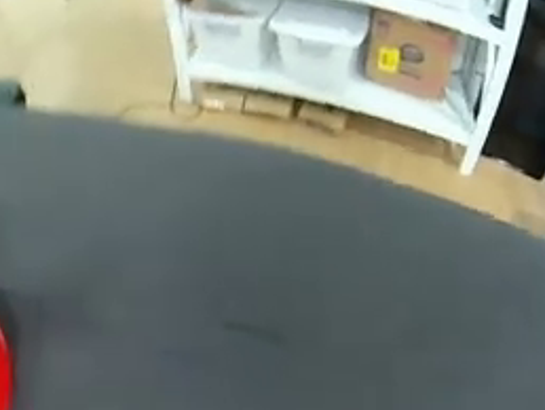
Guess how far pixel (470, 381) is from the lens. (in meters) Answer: 0.258 meters.
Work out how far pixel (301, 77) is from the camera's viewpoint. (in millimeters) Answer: 1514 millimeters.
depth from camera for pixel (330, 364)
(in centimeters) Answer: 25.9 centimeters.
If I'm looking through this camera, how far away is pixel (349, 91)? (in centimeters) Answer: 151.6 centimeters.
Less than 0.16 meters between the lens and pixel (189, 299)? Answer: No.
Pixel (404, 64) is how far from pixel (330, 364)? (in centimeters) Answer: 141.9 centimeters.
